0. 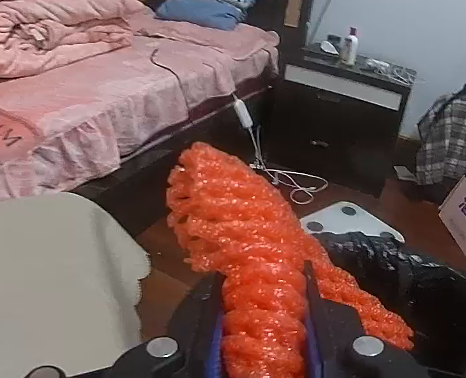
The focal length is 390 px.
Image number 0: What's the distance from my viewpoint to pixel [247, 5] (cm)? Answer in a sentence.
The z-distance from the camera to pixel [247, 5] is 155.2 cm.
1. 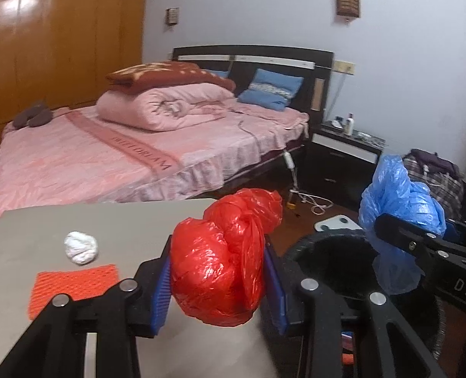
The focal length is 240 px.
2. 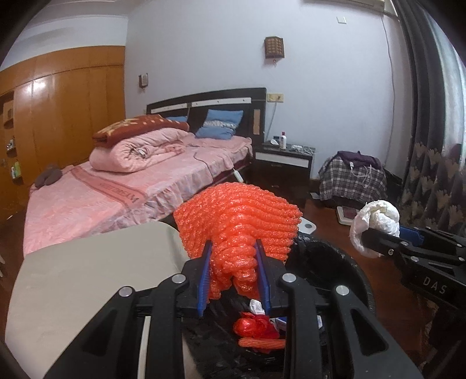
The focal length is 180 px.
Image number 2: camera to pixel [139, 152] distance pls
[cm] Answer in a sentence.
The camera depth at pixel [139, 152] is 103.7 cm.
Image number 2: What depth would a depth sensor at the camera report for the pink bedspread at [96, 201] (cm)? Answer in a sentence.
The depth of the pink bedspread at [96, 201] is 69.8 cm.
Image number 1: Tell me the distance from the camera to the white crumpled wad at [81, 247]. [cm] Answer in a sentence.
The white crumpled wad at [81, 247] is at a depth of 30.4 cm.
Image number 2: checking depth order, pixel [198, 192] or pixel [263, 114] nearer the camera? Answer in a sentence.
Of pixel [198, 192] and pixel [263, 114], nearest the camera position is pixel [198, 192].
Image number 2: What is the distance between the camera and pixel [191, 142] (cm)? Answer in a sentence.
Pixel [191, 142] appears at a camera distance of 162.1 cm.
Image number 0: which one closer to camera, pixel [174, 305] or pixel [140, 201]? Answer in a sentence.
From the camera's viewpoint, the closer of pixel [174, 305] and pixel [140, 201] is pixel [174, 305].
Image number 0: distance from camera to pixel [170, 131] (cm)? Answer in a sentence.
Measured from the camera, pixel [170, 131] is 115.0 cm away.
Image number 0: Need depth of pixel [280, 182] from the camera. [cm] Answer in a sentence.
The distance from the camera to pixel [280, 182] is 149.1 cm.
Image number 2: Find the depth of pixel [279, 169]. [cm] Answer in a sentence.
The camera depth at pixel [279, 169] is 141.1 cm.
